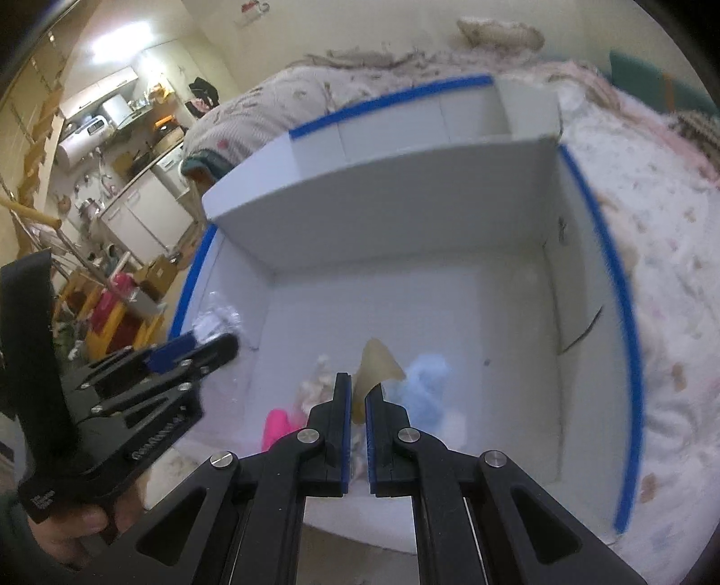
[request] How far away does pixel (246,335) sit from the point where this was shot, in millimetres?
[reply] ~309 millimetres
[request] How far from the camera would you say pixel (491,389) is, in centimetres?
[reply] ~19.8 centimetres
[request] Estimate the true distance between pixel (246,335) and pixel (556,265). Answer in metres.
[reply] ~0.332 metres
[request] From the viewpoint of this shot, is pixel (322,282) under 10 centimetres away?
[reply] no
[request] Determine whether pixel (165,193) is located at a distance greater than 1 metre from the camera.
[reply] yes
